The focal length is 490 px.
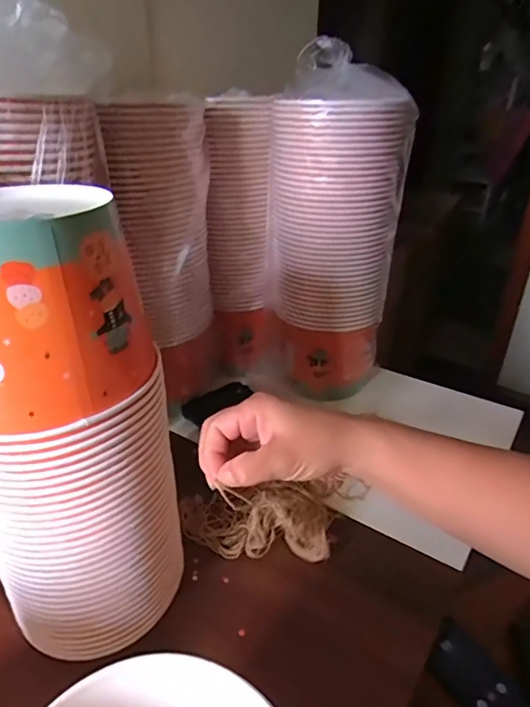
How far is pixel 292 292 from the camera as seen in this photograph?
29.37 inches

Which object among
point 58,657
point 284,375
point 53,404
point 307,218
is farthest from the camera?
point 284,375

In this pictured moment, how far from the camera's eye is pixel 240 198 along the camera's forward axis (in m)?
0.700

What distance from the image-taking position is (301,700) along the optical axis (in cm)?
41.1

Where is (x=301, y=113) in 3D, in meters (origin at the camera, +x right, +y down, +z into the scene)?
(0.045, -0.296, 0.598)

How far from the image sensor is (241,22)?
65.3cm

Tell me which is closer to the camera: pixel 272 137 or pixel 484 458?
pixel 484 458

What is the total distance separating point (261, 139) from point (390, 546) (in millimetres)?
539

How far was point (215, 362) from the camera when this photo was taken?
822mm

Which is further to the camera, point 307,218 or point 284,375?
point 284,375

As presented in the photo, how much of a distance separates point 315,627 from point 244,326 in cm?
46.7

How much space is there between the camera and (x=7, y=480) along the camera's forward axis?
36.7 centimetres

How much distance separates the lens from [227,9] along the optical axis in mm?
647

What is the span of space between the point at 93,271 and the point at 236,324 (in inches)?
19.15

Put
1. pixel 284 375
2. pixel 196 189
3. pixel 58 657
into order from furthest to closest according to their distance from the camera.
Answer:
pixel 284 375 → pixel 196 189 → pixel 58 657

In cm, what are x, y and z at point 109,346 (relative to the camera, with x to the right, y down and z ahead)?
(-10.7, -0.5, 33.4)

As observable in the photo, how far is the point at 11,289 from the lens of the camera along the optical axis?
28.4 centimetres

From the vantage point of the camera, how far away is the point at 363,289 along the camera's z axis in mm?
719

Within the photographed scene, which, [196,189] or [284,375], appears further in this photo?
[284,375]

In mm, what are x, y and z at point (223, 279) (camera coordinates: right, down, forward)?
(-64, -114, 755)

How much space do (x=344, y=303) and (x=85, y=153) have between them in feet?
1.343

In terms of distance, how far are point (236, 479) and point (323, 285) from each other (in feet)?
1.473

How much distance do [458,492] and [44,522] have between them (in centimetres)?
32.2
